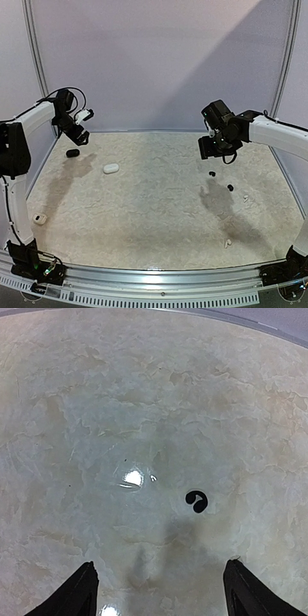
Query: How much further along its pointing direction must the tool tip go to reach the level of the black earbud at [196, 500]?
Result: 14.7 centimetres
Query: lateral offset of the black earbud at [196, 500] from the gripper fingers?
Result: 4.5 centimetres to the right
